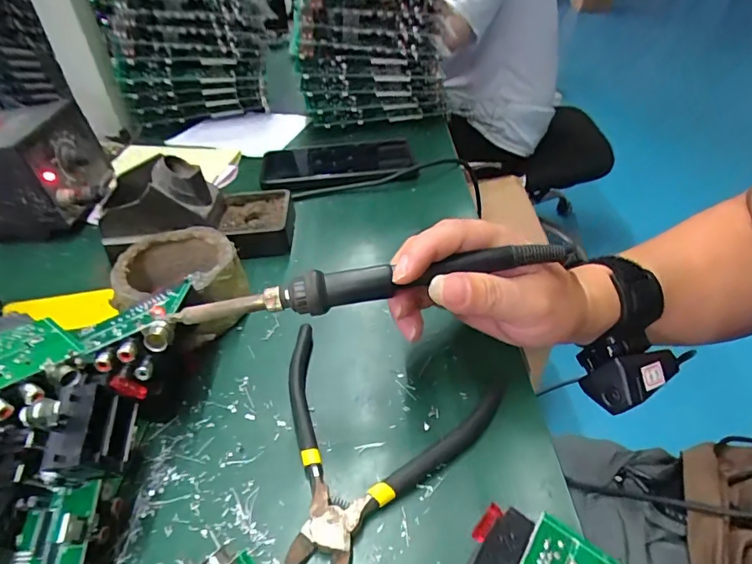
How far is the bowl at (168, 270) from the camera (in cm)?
34.0
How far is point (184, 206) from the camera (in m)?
0.369
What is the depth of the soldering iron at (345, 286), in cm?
24.6
